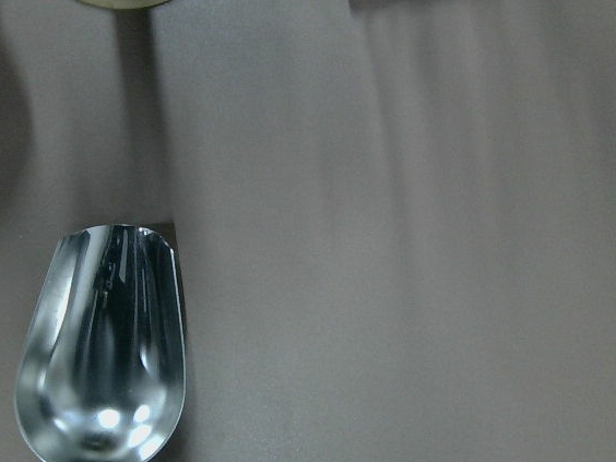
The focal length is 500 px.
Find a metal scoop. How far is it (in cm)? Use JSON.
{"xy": [99, 381], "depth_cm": 29.5}
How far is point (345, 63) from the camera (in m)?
0.329
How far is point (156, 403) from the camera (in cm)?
29.8
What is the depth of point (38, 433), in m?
0.284
